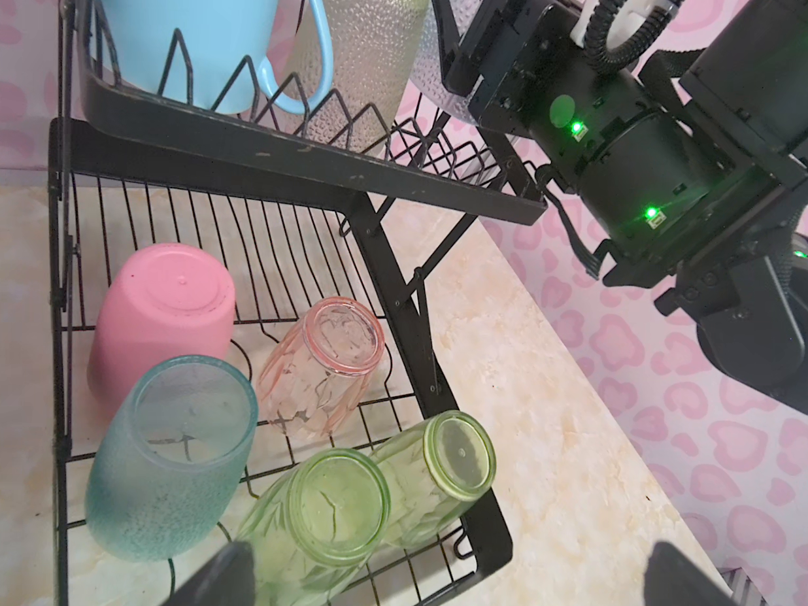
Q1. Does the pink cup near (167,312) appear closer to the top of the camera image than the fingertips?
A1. Yes.

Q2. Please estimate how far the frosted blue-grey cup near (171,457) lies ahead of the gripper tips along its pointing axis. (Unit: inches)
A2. 3.6 in.

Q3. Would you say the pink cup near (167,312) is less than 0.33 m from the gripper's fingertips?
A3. Yes.

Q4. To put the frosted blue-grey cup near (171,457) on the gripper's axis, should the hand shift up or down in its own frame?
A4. Down.

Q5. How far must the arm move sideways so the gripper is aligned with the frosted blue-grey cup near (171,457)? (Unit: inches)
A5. Left by 4.8 in.

